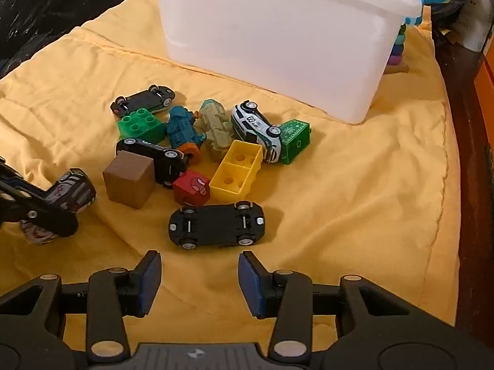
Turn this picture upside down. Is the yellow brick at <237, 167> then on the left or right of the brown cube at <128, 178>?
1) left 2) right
1)
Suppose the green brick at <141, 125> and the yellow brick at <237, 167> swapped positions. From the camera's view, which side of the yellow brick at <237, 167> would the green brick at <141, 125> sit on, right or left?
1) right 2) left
1)
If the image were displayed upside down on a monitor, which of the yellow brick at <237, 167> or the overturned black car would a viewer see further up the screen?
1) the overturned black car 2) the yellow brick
1)
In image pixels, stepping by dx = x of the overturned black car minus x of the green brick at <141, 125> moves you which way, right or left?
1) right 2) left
1)
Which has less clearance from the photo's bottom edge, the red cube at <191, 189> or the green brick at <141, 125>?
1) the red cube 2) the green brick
1)
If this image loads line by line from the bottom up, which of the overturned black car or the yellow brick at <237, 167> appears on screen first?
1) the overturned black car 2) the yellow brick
1)
